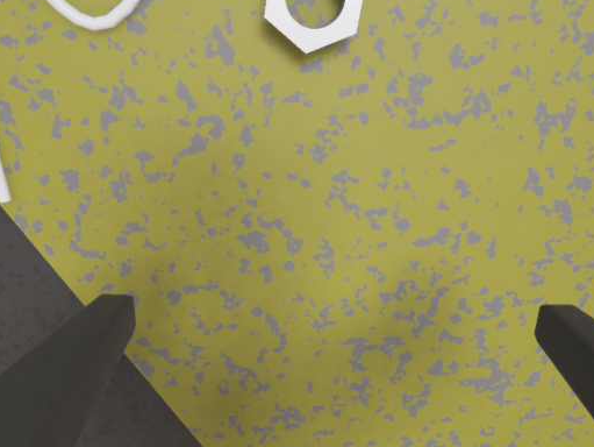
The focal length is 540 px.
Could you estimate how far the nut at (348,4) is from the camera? 15.0 centimetres
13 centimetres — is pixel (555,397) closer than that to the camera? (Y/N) N
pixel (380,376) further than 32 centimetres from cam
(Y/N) N
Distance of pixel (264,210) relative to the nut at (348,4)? 6.9 centimetres
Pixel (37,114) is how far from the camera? 16.9 centimetres
